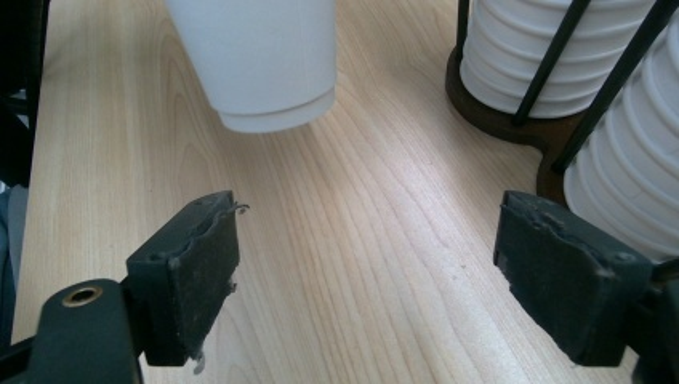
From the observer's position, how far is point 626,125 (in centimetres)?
13.6

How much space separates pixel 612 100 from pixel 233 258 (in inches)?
6.42

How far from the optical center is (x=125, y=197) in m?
0.244

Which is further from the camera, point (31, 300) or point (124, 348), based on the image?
point (31, 300)

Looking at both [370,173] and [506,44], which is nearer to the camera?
[506,44]

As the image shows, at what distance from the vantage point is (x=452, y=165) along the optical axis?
21.6 centimetres

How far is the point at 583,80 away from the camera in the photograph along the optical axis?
178 millimetres

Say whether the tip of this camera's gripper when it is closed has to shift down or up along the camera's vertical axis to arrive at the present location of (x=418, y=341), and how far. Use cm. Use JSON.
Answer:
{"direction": "down", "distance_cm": 6.6}

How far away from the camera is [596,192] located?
158 millimetres

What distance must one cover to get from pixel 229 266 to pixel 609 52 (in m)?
0.194

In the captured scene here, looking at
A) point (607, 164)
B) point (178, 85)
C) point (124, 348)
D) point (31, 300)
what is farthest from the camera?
point (178, 85)

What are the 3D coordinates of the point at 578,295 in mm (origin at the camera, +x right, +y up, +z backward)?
(47, -20, -67)

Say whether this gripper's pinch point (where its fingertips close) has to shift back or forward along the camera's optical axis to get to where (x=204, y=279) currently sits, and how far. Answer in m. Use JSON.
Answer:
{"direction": "back", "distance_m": 0.037}

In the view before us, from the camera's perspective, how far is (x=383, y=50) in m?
0.275

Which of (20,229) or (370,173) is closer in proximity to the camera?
(370,173)

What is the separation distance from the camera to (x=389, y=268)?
0.191m

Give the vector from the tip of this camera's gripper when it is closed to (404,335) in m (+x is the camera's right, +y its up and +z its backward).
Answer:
(0.024, -0.063, -0.062)

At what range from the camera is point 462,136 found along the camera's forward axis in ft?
0.739

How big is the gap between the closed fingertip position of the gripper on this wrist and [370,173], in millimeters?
112

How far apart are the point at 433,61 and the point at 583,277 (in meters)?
0.228

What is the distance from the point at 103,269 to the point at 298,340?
13.7 cm

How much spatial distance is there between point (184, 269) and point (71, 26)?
0.436 metres

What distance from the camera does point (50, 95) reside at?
12.40 inches

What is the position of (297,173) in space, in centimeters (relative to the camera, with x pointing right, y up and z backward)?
(-2.7, 1.3, -23.1)

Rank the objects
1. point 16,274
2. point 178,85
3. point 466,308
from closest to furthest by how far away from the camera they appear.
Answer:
1. point 466,308
2. point 16,274
3. point 178,85

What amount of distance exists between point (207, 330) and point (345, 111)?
7.80 inches

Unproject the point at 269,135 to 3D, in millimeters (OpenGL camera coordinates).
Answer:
(-49, 42, -251)
